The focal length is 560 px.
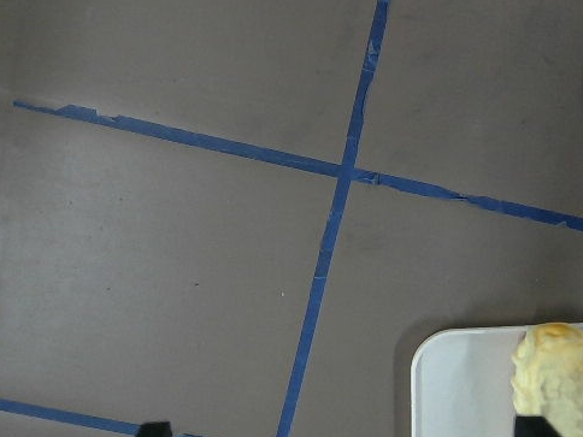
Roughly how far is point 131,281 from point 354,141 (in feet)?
0.655

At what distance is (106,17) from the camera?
1.317 ft

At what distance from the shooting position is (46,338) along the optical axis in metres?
0.434

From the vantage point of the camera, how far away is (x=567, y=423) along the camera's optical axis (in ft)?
1.331

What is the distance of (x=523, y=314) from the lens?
0.442 meters

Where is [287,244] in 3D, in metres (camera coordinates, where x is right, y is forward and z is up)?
(-0.003, 0.429, -0.020)

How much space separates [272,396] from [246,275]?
0.102 metres

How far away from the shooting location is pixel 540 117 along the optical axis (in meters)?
0.421

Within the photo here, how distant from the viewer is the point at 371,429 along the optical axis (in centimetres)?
45.1

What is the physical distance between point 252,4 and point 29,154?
19.5cm

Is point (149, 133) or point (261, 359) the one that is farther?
point (261, 359)

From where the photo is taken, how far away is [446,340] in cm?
44.0

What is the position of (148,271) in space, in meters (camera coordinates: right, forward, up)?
(-0.109, 0.428, -0.041)

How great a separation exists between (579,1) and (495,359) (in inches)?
10.94

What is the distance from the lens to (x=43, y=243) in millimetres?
423

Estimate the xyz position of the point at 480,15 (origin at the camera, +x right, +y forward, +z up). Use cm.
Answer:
(13.7, 40.9, 14.8)

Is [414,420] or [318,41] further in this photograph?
[414,420]

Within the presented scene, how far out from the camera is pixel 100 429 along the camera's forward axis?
445 mm

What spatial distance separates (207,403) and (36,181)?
0.215 metres

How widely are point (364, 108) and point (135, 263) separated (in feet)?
0.682
